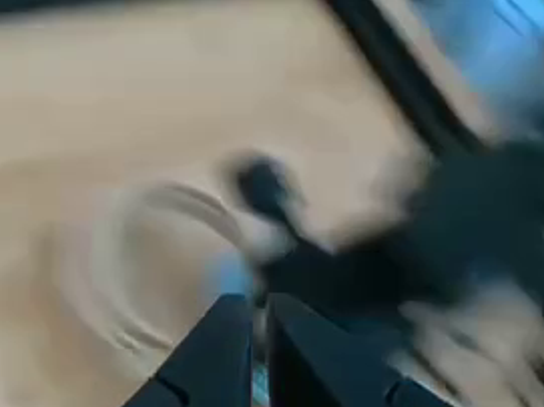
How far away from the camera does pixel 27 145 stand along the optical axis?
0.43m

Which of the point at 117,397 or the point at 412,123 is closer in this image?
the point at 117,397

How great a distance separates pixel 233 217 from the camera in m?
0.51

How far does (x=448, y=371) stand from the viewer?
58.9 cm

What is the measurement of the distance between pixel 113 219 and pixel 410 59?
1.592 feet

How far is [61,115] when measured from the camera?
457 mm

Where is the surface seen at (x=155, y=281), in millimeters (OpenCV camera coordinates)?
(-81, 54, 441)

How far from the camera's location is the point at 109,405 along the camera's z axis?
37.8cm

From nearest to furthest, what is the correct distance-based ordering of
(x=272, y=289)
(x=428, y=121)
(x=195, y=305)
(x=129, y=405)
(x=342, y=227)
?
(x=129, y=405)
(x=272, y=289)
(x=195, y=305)
(x=342, y=227)
(x=428, y=121)

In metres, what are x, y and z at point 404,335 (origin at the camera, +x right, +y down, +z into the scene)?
(0.061, 0.063, 0.316)

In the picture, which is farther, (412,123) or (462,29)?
(462,29)

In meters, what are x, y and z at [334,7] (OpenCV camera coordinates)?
(0.070, -0.230, 0.772)

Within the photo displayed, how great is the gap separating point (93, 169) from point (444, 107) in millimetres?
483

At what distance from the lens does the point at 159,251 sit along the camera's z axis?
1.494 ft

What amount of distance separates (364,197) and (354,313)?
32.7 cm

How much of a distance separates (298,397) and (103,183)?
1.276 ft

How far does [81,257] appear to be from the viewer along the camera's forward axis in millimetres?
413

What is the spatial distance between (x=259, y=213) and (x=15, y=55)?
23.8 cm

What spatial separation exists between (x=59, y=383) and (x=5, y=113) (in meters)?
0.19

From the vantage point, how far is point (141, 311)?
1.386 ft

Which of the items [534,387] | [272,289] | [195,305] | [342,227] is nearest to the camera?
[272,289]

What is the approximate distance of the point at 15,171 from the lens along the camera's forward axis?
411mm

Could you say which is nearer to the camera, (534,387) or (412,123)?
(534,387)
